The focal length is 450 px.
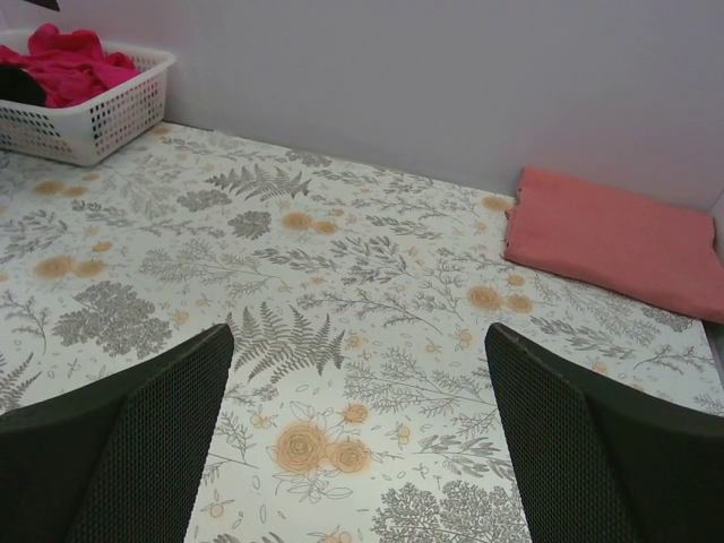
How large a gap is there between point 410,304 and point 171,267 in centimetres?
28.0

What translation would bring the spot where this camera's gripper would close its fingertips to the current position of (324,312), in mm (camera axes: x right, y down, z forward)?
(-40, 20, 331)

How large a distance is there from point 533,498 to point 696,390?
0.437 m

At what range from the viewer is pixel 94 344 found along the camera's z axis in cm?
43.2

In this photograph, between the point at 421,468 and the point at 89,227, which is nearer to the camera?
the point at 421,468

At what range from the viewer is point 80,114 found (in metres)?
0.582

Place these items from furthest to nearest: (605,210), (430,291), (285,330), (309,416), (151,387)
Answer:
(605,210)
(430,291)
(285,330)
(309,416)
(151,387)

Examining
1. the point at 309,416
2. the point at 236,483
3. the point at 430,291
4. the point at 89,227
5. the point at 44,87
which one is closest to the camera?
the point at 236,483

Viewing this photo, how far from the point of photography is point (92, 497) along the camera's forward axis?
73 millimetres

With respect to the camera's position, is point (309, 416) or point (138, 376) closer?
point (138, 376)

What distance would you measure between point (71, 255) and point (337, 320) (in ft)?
1.082

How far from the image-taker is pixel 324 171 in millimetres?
692

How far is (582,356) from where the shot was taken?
45.6 cm

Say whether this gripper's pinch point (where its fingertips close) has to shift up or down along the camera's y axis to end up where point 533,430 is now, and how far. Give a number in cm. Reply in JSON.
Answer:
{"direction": "down", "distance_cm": 1.9}

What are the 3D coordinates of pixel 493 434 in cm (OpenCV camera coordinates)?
(11.5, 13.9, 38.8)

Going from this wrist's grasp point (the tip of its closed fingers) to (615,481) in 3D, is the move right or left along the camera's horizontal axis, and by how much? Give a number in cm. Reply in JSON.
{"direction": "right", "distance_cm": 4.3}

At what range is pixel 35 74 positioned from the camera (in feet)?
2.236

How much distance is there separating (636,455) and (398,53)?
65.7cm

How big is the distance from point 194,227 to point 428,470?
0.408 meters

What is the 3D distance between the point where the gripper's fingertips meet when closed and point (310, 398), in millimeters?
274

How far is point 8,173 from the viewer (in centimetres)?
63.7

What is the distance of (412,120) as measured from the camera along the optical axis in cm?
68.2

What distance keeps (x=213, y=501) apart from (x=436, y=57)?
59.4cm

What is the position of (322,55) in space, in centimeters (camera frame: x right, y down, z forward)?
(-5.9, -33.1, 66.2)

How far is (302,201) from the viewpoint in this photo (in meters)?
0.630

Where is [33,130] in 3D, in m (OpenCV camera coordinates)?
(-0.456, -0.202, 0.608)

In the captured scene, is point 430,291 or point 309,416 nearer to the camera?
point 309,416
